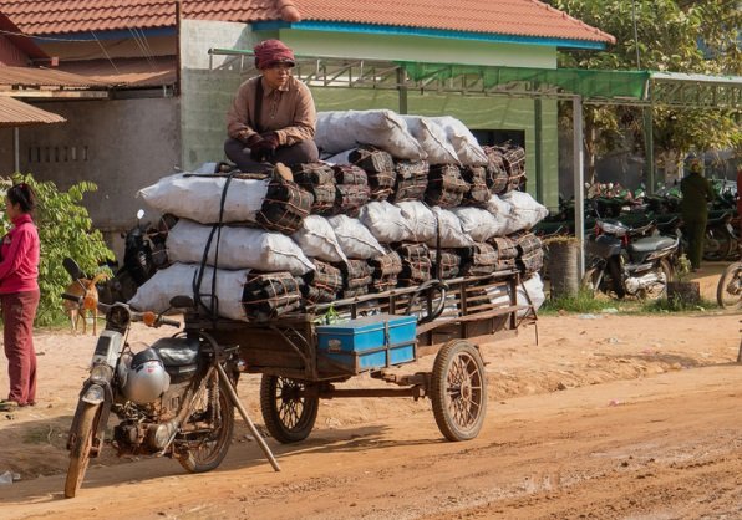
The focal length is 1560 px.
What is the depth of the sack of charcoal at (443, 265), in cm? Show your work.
Endpoints: (430, 258), (461, 258)
Real size ≈ 22.8 cm
Apparent size = 461 - 430 = 31 px
Depth = focal length * real size / apparent size = 1560 * 22.8 / 31 = 1147.4 cm
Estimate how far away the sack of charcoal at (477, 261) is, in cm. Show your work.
Endpoints: (461, 258), (498, 258)
Real size ≈ 27.8 cm
Apparent size = 498 - 461 = 37 px
Depth = focal length * real size / apparent size = 1560 * 27.8 / 37 = 1172.1 cm
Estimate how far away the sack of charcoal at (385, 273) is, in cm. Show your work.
Endpoints: (389, 249), (388, 290)
Real size ≈ 29.0 cm
Apparent size = sqrt((389 - 388)^2 + (290 - 249)^2) = 41 px
Depth = focal length * real size / apparent size = 1560 * 29.0 / 41 = 1103.4 cm
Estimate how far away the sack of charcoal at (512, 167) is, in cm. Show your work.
Endpoints: (509, 143), (516, 190)
Real size ≈ 38.7 cm
Apparent size = sqrt((516 - 509)^2 + (190 - 143)^2) = 48 px
Depth = focal length * real size / apparent size = 1560 * 38.7 / 48 = 1257.8 cm
